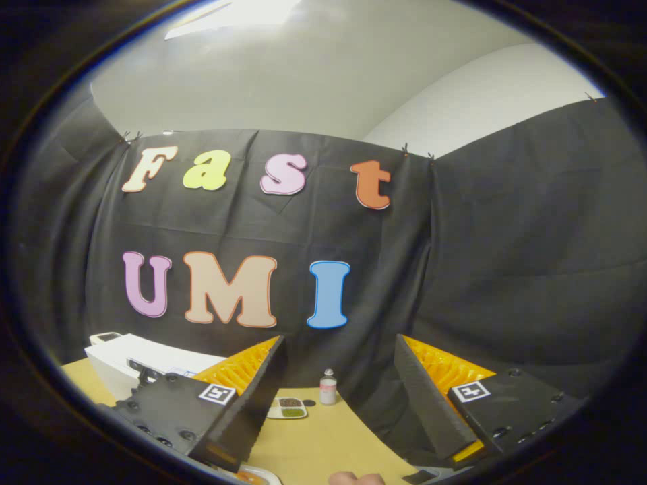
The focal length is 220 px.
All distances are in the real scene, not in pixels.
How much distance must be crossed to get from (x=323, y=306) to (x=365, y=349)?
30.5 centimetres

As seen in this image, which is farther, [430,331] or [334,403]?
[430,331]

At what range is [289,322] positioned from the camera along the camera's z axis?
78.3cm

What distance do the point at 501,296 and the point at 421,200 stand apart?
0.635 metres

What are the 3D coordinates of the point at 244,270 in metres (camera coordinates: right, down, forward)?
(-0.302, 0.119, 0.780)

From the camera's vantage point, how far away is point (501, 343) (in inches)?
17.02

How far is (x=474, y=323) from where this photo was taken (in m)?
0.566

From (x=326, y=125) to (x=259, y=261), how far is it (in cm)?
220.5

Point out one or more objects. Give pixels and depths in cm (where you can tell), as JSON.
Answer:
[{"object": "white oven", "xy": [132, 364]}, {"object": "small tray", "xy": [288, 407], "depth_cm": 56.0}]

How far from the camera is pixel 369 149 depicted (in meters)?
1.017

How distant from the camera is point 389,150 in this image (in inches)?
40.56

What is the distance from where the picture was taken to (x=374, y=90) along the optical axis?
156.3cm

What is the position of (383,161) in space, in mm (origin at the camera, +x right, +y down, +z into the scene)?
(302, -476, 1005)

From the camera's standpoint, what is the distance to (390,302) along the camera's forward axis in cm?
87.5

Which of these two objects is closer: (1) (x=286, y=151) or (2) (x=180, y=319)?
(2) (x=180, y=319)

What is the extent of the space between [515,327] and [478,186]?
63.0cm

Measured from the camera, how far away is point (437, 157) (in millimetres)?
1065

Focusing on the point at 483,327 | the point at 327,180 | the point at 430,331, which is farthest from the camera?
the point at 327,180
